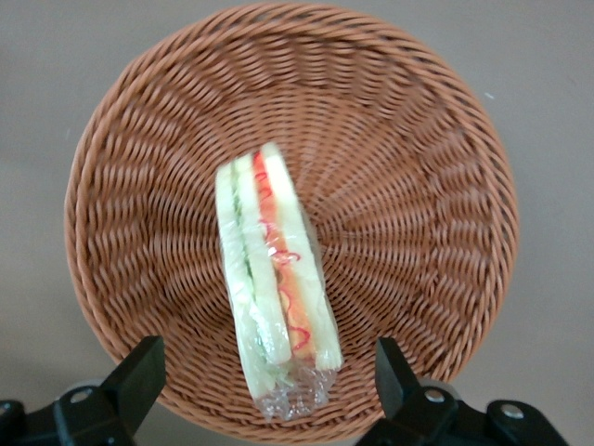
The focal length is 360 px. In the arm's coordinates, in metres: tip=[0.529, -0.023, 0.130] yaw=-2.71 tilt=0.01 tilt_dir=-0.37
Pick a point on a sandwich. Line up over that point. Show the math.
Sandwich: pixel (275, 279)
Where the gripper would land: (275, 326)
Gap right in the picture ~ -0.001 m
Gap up in the picture ~ 0.019 m
Picture right, in the arm's axes = (cos(yaw), sin(yaw)) = (cos(-2.71), sin(-2.71)) = (-0.908, -0.418)
Picture up, in the arm's axes = (-sin(yaw), cos(yaw)) = (0.418, -0.908)
Move = gap right * picture right + gap up * picture up = -0.001 * (-0.908, -0.418) + 0.019 * (0.418, -0.908) = (0.009, -0.017) m
Goal = tip + move = (0.529, -0.023) + (0.009, -0.017) = (0.538, -0.040) m
Distance to move = sqrt(0.009**2 + (-0.017)**2) = 0.019 m
Lined up before moving (within 0.02 m)? 0.019 < 0.02, so yes
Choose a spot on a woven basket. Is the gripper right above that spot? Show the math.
Woven basket: pixel (418, 185)
Where the gripper would land: (275, 326)
Gap right in the picture ~ 0.099 m
Gap up in the picture ~ 0.064 m
Picture right, in the arm's axes = (cos(yaw), sin(yaw)) = (cos(-2.71), sin(-2.71)) = (-0.908, -0.418)
Picture up, in the arm's axes = (-sin(yaw), cos(yaw)) = (0.418, -0.908)
Move = gap right * picture right + gap up * picture up = 0.099 * (-0.908, -0.418) + 0.064 * (0.418, -0.908) = (-0.063, -0.099) m
Goal = tip + move = (0.529, -0.023) + (-0.063, -0.099) = (0.466, -0.122) m
Distance to move = sqrt((-0.063)**2 + (-0.099)**2) = 0.117 m
Lined up (within 0.02 m)? 0.117 >= 0.02, so no
